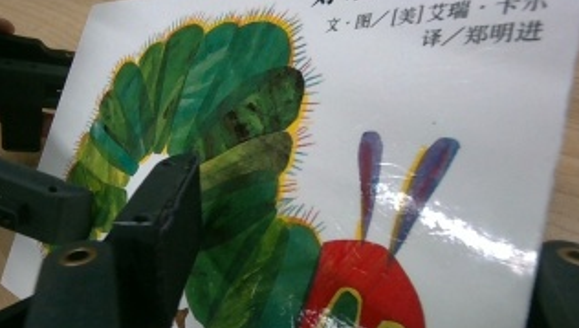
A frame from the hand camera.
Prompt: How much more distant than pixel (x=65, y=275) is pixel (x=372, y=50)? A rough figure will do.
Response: 3 cm

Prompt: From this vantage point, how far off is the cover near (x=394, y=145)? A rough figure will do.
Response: 8 cm

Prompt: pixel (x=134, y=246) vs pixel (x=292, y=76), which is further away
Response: Pixel (x=292, y=76)

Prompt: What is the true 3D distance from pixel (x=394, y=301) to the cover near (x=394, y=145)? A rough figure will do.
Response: 3 cm

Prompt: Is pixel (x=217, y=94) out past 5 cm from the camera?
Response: Yep

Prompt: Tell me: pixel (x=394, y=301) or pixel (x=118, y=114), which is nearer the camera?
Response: Pixel (x=394, y=301)

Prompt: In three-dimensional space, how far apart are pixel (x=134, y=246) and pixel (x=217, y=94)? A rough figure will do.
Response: 5 cm

